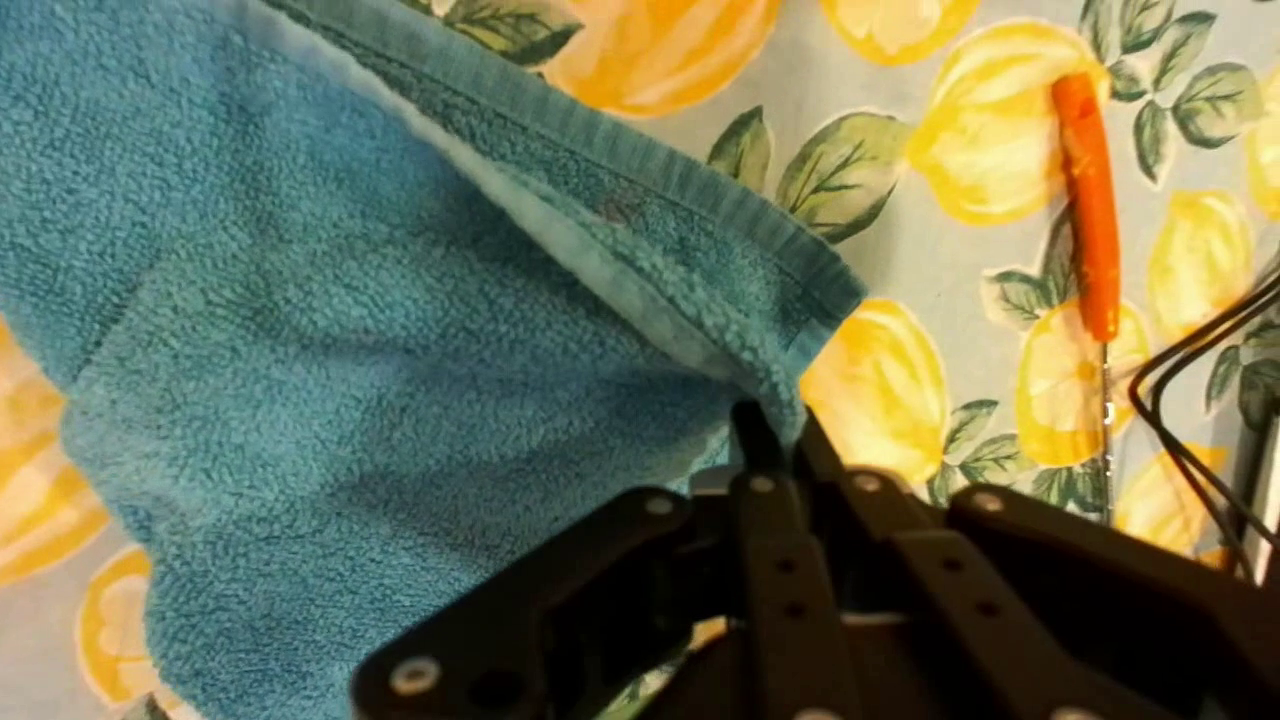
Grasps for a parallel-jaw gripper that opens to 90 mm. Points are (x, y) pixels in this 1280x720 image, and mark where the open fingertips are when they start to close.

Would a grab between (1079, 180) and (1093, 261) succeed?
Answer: No

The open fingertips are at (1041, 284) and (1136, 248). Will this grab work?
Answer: Yes

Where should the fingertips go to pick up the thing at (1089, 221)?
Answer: [[1052, 236], [1119, 207]]

